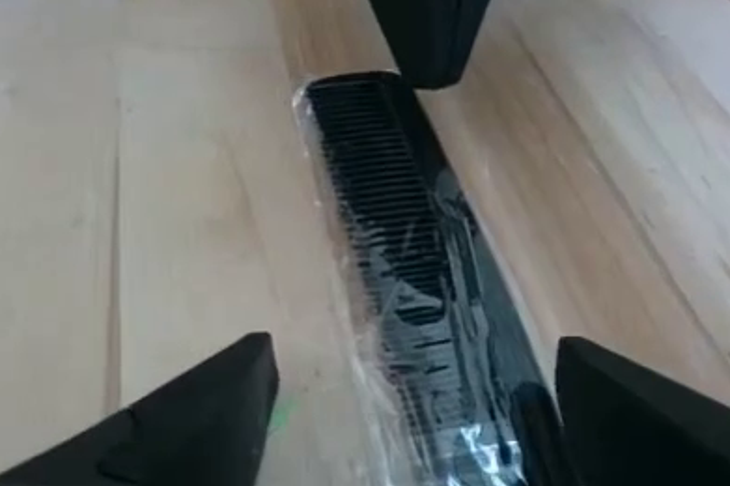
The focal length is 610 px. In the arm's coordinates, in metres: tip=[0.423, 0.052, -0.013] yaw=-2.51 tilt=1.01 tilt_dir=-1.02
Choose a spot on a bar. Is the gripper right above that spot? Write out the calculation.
Bar: pixel (402, 238)
Where the gripper would land: (405, 384)
Offset right in the image ≈ 0.000 m
Offset up in the image ≈ 0.036 m
Image right, in the arm's axes = (cos(yaw), sin(yaw)) = (cos(-2.51), sin(-2.51)) = (-0.807, -0.590)
Image up, in the arm's axes = (-sin(yaw), cos(yaw)) = (0.590, -0.807)
Move = offset right * image right + offset up * image up = 0.000 * (-0.807, -0.590) + 0.036 * (0.590, -0.807) = (0.021, -0.029) m
New position = tip + move = (0.423, 0.052) + (0.021, -0.029) = (0.444, 0.023) m
Length of the move = sqrt(0.021^2 + (-0.029)^2) = 0.036 m
Lined up (within 0.02 m)? 0.036 >= 0.02, so no
